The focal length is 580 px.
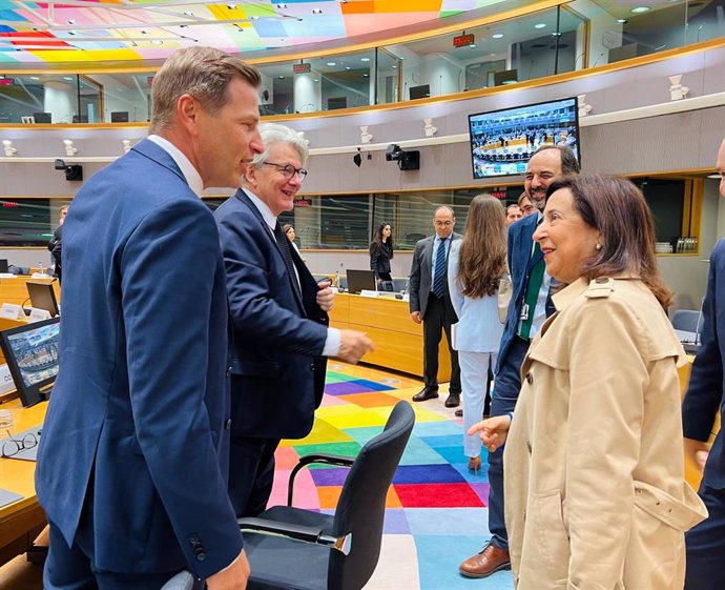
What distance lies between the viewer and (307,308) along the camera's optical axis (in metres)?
2.33

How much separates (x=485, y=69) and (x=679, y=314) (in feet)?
20.8

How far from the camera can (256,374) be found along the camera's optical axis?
2.07 m

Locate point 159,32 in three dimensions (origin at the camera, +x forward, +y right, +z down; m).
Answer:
(13.09, -4.61, -5.96)

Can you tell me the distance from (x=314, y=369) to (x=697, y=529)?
4.44 ft

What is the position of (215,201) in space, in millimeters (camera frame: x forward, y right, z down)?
(13102, -3329, -2124)

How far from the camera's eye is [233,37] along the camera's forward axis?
43.8 feet

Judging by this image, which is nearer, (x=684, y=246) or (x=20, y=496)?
(x=20, y=496)

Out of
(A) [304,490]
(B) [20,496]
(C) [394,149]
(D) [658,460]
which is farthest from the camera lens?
(C) [394,149]

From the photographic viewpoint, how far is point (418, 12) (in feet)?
36.2

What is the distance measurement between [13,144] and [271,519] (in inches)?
567

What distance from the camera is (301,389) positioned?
215 centimetres

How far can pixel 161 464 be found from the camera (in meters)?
1.03

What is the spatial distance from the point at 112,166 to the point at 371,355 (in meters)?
6.02

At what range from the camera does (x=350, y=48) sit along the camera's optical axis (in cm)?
1187

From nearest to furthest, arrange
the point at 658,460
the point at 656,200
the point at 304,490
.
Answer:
1. the point at 658,460
2. the point at 304,490
3. the point at 656,200

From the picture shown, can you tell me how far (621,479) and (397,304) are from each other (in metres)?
5.39

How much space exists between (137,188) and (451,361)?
5.04 metres

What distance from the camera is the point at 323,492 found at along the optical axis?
141 inches

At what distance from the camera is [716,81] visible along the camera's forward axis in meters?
6.96

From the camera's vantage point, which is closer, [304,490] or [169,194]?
[169,194]

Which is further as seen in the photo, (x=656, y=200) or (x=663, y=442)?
(x=656, y=200)

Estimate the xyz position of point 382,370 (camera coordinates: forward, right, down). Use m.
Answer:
(7.07, 0.25, 0.93)
